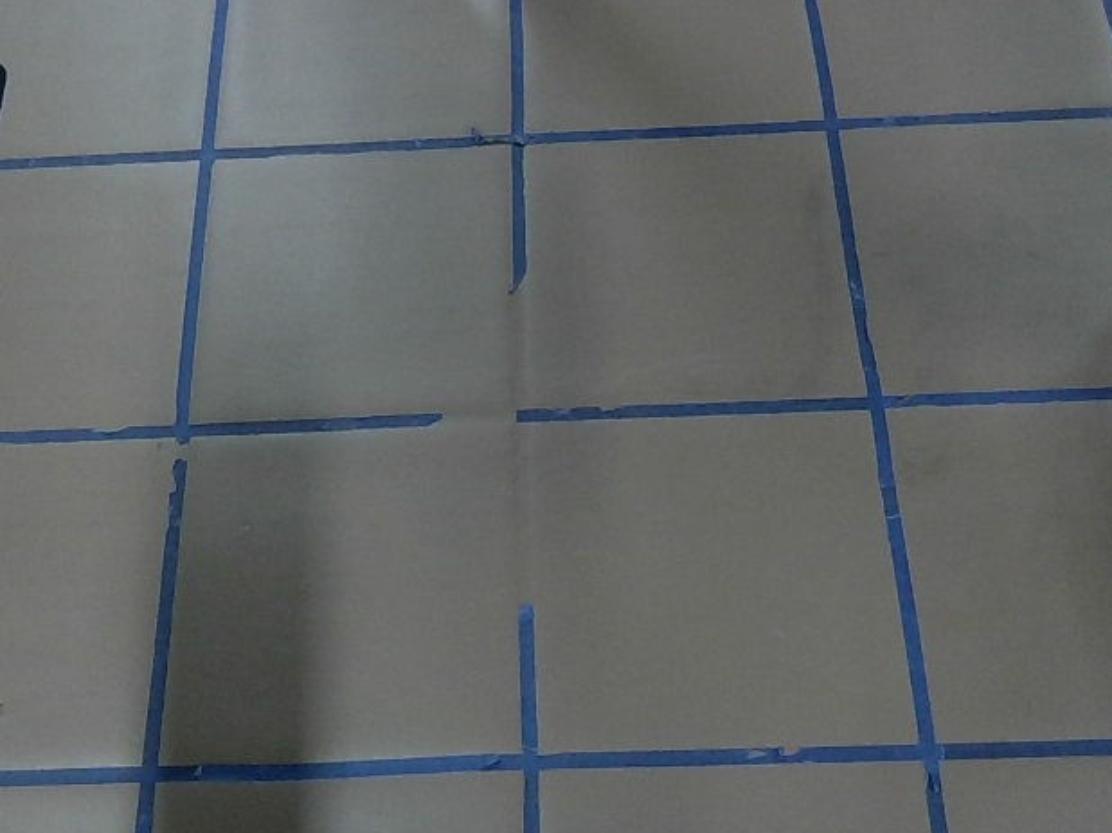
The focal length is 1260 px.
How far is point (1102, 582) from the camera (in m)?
0.812
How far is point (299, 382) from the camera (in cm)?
90.3
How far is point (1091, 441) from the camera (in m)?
0.856
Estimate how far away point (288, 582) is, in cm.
84.2
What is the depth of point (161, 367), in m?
0.915
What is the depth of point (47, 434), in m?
0.898
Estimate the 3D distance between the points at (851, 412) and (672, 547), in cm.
16.1
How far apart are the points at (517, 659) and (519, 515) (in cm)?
10.1
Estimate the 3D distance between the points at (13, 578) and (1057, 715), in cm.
68.3
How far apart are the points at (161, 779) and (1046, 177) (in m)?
0.763
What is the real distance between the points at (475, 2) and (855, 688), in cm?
62.4
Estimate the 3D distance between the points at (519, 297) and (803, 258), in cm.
21.2
